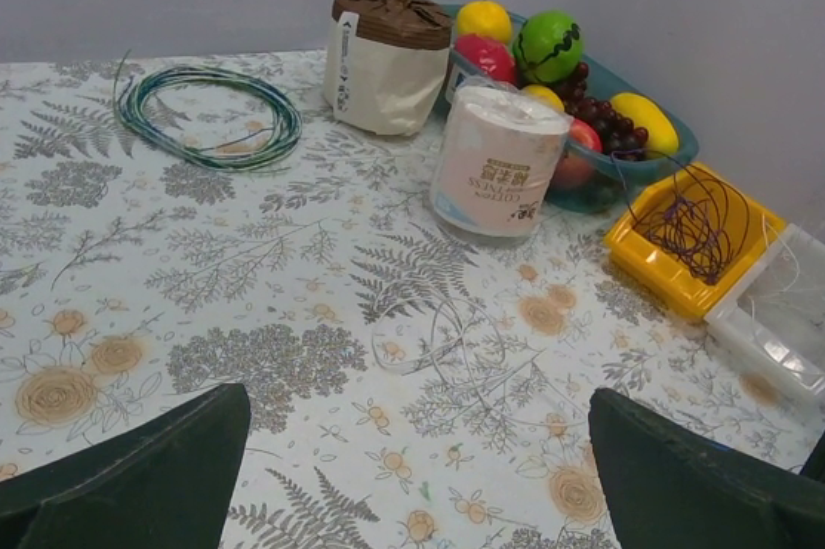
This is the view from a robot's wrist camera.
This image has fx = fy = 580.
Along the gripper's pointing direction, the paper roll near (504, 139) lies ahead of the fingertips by 35.2 centimetres.
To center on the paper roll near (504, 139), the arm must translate right.
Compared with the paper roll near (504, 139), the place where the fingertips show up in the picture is lower.
